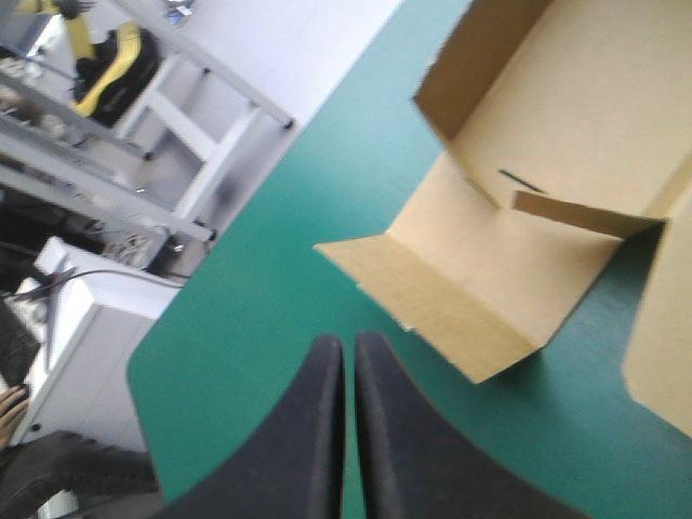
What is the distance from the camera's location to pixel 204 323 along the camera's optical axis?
0.735 meters

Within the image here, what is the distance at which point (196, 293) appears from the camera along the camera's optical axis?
777mm

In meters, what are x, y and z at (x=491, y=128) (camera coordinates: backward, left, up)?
(-0.523, -0.146, 0.102)

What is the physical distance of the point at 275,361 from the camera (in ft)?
2.029

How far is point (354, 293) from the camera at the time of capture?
1.905ft

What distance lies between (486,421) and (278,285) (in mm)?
314

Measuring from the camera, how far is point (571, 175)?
45.9cm

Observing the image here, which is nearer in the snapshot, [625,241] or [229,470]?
[229,470]

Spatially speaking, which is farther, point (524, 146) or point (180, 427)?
point (180, 427)

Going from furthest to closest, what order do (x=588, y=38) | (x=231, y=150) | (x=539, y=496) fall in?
1. (x=231, y=150)
2. (x=588, y=38)
3. (x=539, y=496)

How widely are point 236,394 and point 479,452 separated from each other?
0.608 meters

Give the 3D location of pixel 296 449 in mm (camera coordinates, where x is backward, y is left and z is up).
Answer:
(-74, 6, -30)

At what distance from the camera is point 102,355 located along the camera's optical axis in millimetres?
1549

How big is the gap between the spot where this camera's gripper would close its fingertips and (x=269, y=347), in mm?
532

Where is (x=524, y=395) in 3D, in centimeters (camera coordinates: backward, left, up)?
(-42.4, -14.4, -12.8)

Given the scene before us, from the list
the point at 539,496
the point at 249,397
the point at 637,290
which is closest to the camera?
the point at 539,496

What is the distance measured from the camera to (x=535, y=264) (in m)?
0.455

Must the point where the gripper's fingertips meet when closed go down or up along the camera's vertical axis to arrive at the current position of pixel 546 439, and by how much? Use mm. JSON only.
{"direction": "down", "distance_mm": 123}

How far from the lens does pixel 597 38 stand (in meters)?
0.487

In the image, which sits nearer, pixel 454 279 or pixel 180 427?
pixel 454 279

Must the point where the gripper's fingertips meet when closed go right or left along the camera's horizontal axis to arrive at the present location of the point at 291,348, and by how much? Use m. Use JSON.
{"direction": "left", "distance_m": 0.059}

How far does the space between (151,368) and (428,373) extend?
46.2 centimetres

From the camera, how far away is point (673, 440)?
0.354 metres

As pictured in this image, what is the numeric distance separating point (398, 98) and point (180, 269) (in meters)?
2.035

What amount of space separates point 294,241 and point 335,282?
102mm

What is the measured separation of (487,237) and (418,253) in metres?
0.071

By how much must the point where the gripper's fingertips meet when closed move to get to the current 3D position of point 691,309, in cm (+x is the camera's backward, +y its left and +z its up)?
(-19.6, -20.2, -1.3)
